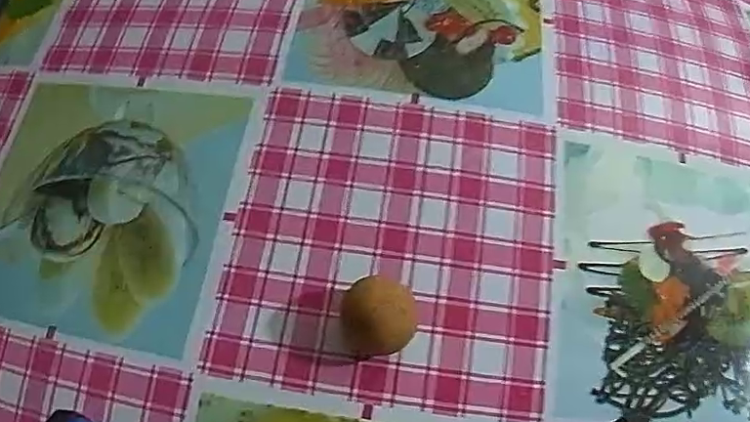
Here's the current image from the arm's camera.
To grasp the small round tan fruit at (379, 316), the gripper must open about 2.4 centimeters.
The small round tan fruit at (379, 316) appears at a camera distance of 19.0 centimeters.
